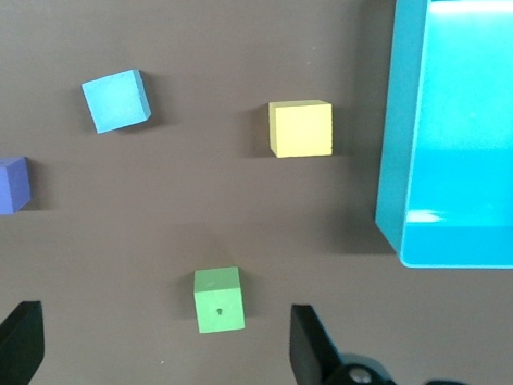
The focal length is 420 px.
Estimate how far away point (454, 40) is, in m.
0.51
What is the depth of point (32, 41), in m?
0.53
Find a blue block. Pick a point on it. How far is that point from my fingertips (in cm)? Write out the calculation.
Where the fingertips would meet: pixel (170, 313), depth ~ 16.4 cm
Blue block: pixel (116, 99), depth ~ 48.5 cm
Forward = object depth - fingertip depth = 48.5 - 16.4 = 32.1 cm
Right of the fingertips ~ -8.3 cm
Down from the fingertips ~ -13.0 cm
Straight-line distance = sqrt(forward**2 + right**2 + down**2) = sqrt(32.1**2 + (-8.3)**2 + (-13.0)**2) = 35.6 cm
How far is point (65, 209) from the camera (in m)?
0.58
